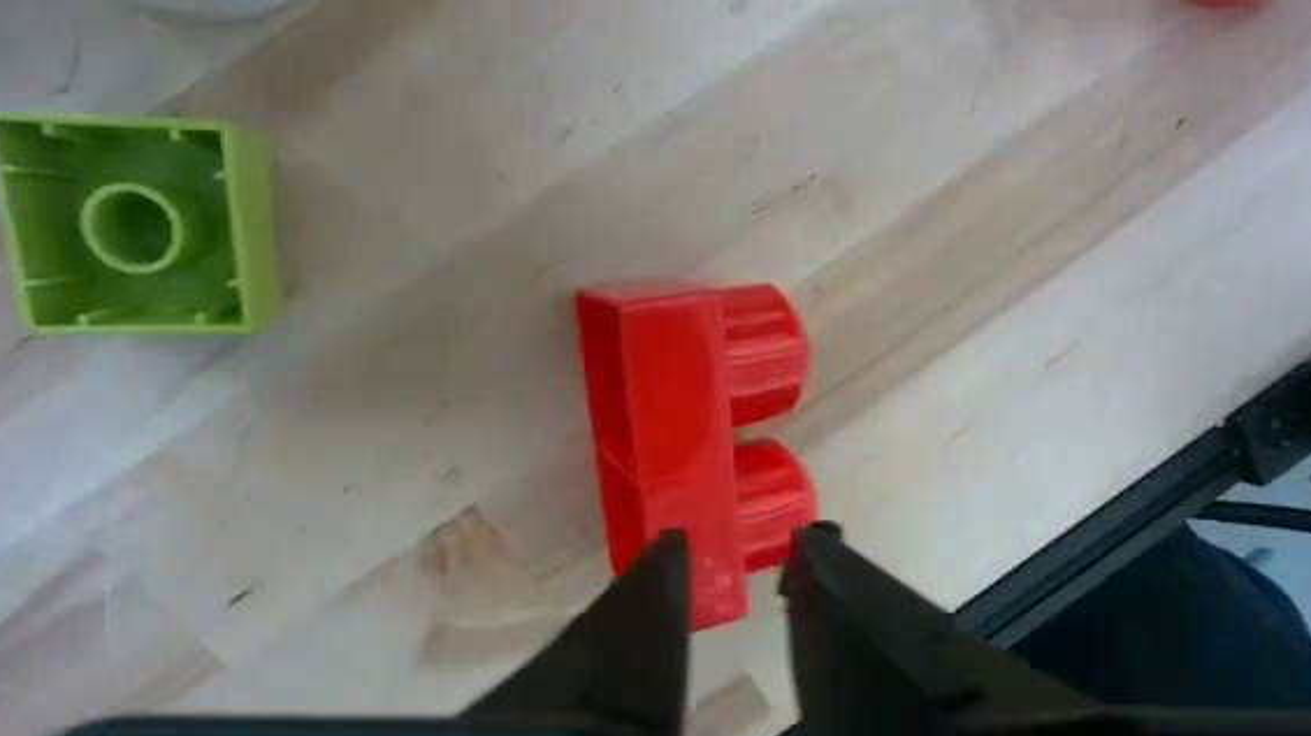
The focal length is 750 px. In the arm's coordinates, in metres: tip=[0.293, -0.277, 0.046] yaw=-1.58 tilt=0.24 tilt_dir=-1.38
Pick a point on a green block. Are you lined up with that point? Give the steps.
Green block: pixel (135, 226)
Where the gripper would land: (692, 494)
Error right in the image ≈ -0.086 m
Error up in the image ≈ 0.046 m
Image right, in the arm's axes = (cos(yaw), sin(yaw)) = (cos(-1.58), sin(-1.58)) = (-0.009, -1.000)
Image up, in the arm's axes = (-sin(yaw), cos(yaw)) = (1.000, -0.009)
Move = error right * image right + error up * image up = -0.086 * (-0.009, -1.000) + 0.046 * (1.000, -0.009) = (0.047, 0.086) m
Goal = tip + move = (0.293, -0.277) + (0.047, 0.086) = (0.340, -0.191) m
Distance to move = sqrt(0.047^2 + 0.086^2) = 0.098 m
Lined up (within 0.02 m)? 0.098 >= 0.02, so no
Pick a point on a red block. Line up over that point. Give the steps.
Red block: pixel (664, 442)
Where the gripper would land: (692, 494)
Error right in the image ≈ -0.005 m
Error up in the image ≈ 0.010 m
Image right, in the arm's axes = (cos(yaw), sin(yaw)) = (cos(-1.58), sin(-1.58)) = (-0.009, -1.000)
Image up, in the arm's axes = (-sin(yaw), cos(yaw)) = (1.000, -0.009)
Move = error right * image right + error up * image up = -0.005 * (-0.009, -1.000) + 0.010 * (1.000, -0.009) = (0.010, 0.005) m
Goal = tip + move = (0.293, -0.277) + (0.010, 0.005) = (0.303, -0.272) m
Distance to move = sqrt(0.010^2 + 0.005^2) = 0.011 m
Lined up before moving (within 0.02 m)? 0.011 < 0.02, so yes
